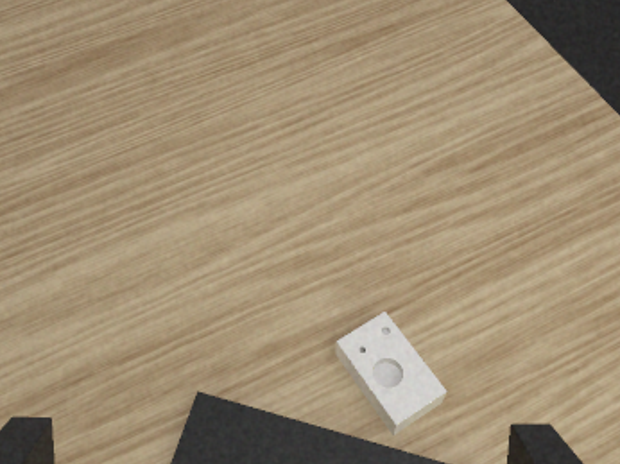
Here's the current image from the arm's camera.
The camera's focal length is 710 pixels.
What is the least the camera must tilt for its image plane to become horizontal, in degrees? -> 31
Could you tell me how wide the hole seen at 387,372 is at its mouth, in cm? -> 2
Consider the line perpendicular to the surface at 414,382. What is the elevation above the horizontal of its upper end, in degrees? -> 90
